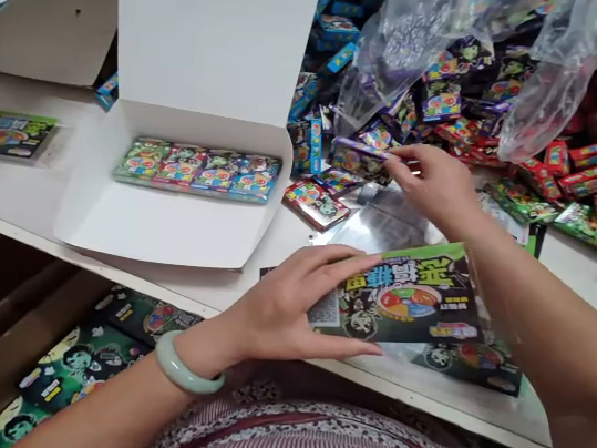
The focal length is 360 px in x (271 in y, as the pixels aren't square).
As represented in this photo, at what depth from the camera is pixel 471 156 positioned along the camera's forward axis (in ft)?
1.50

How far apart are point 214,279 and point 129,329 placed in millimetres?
435

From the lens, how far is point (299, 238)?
1.341 feet

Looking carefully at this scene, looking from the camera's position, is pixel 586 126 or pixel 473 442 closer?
pixel 473 442

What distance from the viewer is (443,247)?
24.7 centimetres

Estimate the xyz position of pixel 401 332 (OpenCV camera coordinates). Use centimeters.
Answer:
(6.9, 9.7, 24.2)

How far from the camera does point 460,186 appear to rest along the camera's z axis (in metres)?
0.32

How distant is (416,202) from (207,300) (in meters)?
0.24

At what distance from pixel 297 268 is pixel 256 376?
25.6cm

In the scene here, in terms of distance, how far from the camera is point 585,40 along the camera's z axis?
32.8cm

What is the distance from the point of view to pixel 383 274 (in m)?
0.27

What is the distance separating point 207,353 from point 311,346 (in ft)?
0.26

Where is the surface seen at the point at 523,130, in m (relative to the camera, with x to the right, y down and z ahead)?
(0.231, -0.127, 0.371)

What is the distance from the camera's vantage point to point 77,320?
0.68 meters

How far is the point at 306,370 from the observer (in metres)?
0.44

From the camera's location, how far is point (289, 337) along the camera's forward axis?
0.25m

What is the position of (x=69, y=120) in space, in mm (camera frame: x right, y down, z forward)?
(-307, -181, 470)

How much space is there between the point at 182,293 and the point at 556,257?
17.35 inches

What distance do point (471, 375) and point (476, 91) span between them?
43.7 cm
